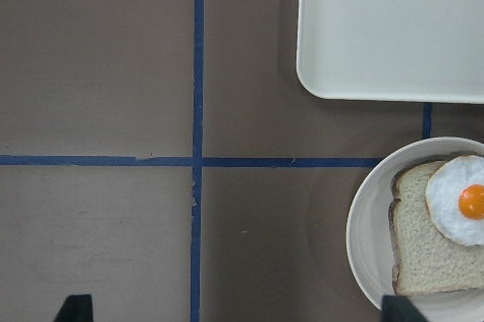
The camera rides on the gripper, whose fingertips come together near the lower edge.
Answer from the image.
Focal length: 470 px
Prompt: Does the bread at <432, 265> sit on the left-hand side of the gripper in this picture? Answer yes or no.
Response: no

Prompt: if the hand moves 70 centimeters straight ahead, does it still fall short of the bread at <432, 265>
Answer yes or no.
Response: no

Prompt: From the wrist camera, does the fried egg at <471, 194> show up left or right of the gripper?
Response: Easy: right.

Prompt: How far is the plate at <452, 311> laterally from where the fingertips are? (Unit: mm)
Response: From here, 251 millimeters to the right.

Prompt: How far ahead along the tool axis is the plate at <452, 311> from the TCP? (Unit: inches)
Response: Looks like 12.4 inches.

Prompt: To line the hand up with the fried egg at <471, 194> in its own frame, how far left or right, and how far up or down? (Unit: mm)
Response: Move the gripper 258 millimeters to the right and 34 millimeters down.

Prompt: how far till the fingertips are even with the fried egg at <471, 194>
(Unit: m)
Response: It's 0.309 meters.

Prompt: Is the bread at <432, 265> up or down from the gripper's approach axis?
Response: To aim directly at the bread at <432, 265>, the end effector must shift, in its own frame, down.

